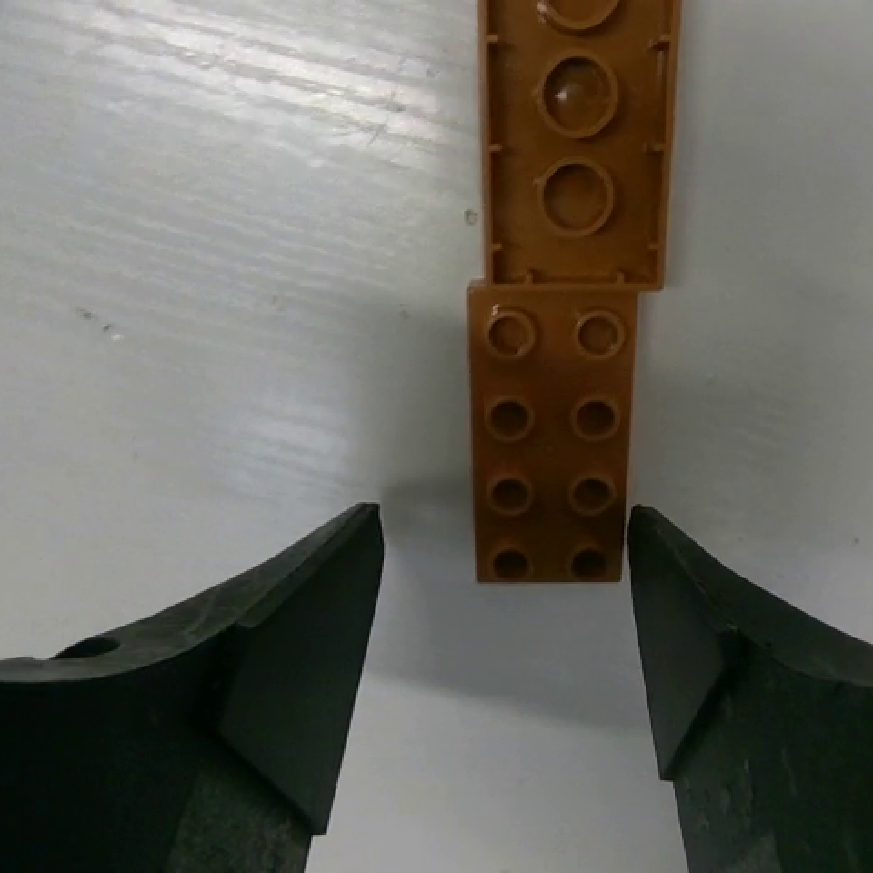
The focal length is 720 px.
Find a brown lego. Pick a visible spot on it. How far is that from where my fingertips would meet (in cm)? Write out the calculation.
Where the fingertips would meet: pixel (502, 523), depth ≈ 14.9 cm
Brown lego: pixel (577, 71), depth ≈ 11.6 cm
Ahead = object depth − fingertip depth = 11.6 − 14.9 = -3.3 cm
Right of the fingertips ≈ 1.3 cm
Down from the fingertips ≈ -7.8 cm
Distance = √(ahead² + right² + down²) = √((-3.3)² + 1.3² + (-7.8)²) = 8.6 cm
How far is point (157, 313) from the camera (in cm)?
13.8
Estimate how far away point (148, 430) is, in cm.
14.7
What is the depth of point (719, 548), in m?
0.160
